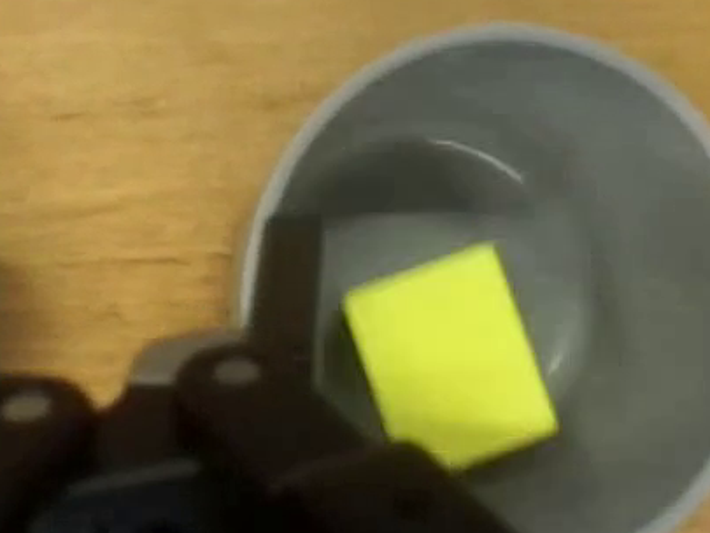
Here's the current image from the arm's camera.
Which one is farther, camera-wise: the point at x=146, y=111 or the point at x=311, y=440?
the point at x=146, y=111
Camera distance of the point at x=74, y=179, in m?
It's about 0.241 m away.
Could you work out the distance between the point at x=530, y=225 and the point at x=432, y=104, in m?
Somewhere around 0.040 m.
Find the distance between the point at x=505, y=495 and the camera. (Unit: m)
It's 0.232 m away.
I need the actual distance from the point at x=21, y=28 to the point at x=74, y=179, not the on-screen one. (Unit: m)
About 0.030 m.
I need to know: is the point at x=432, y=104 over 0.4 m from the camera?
No.
